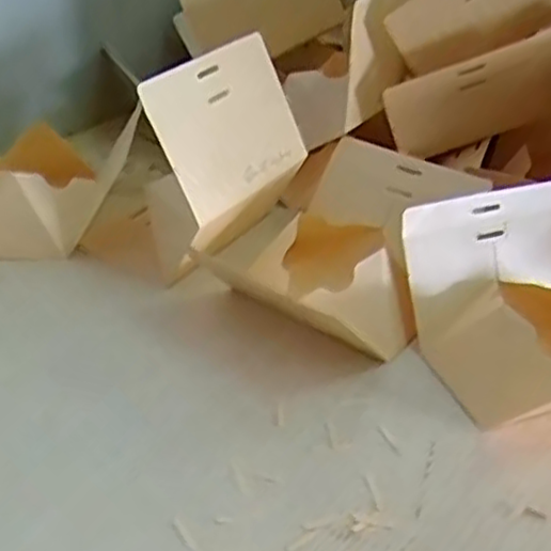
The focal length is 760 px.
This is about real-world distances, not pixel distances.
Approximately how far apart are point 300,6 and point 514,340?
32.5 cm

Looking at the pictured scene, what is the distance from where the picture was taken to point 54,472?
1.277 feet

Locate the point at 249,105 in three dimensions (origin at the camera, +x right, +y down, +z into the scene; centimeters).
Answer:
(-1.8, -11.7, 52.7)

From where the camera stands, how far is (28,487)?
382 mm

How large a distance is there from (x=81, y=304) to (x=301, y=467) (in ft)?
0.643

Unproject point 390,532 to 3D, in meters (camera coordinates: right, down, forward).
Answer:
(0.058, 0.129, 0.373)

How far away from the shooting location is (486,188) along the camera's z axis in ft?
1.673

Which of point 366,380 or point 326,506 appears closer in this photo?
point 326,506

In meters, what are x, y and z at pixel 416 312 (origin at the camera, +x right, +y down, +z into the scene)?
(0.089, 0.023, 0.476)

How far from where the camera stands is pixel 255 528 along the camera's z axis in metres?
0.369

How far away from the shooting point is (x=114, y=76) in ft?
2.368

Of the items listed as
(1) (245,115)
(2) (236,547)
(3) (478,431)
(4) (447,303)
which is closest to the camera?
(2) (236,547)

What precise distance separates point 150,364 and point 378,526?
16.7 cm

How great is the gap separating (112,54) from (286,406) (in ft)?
1.412

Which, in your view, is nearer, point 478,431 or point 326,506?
point 326,506

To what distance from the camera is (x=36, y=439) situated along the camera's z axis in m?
0.407

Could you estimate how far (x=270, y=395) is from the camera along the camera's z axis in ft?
1.453

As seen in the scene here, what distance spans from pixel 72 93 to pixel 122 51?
0.216 feet

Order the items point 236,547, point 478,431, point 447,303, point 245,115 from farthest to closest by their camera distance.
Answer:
point 245,115 > point 447,303 > point 478,431 > point 236,547

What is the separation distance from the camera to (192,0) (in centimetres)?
60.9

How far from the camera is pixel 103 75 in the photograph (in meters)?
0.722

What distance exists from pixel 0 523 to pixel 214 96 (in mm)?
290
